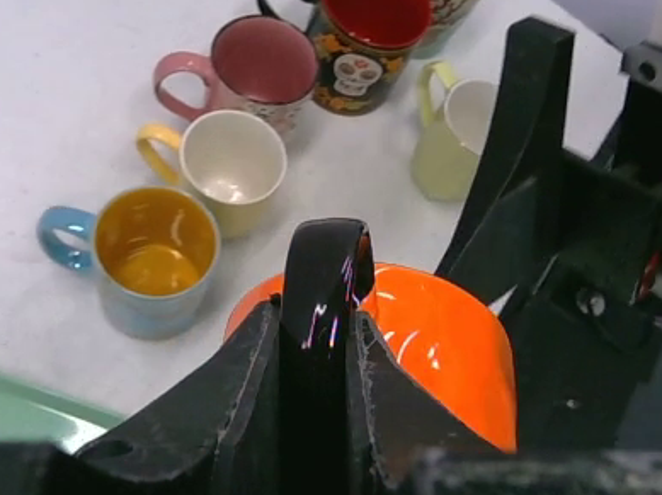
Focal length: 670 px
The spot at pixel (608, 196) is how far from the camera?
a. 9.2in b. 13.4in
a. 9.2in
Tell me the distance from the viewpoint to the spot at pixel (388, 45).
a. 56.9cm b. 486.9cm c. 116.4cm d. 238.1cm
a. 56.9cm
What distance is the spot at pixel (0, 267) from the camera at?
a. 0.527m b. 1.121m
a. 0.527m
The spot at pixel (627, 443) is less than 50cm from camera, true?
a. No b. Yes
a. No
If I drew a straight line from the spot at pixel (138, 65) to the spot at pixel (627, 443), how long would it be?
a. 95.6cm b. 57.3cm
b. 57.3cm
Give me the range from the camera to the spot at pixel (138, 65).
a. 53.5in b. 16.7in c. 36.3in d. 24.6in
d. 24.6in
